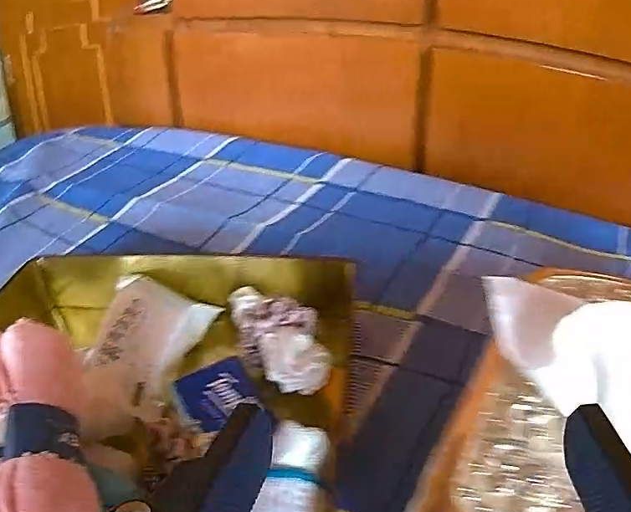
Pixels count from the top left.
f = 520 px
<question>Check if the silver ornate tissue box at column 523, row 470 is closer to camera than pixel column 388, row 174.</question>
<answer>yes</answer>
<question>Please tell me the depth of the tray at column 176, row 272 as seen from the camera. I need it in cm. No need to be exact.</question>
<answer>38 centimetres</answer>
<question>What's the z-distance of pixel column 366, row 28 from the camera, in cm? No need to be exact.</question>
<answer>53 centimetres</answer>
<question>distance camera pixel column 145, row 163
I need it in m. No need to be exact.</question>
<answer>0.65 metres</answer>
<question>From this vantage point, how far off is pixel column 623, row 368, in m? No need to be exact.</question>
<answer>0.14 metres</answer>
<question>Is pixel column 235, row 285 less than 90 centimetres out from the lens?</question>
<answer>yes</answer>
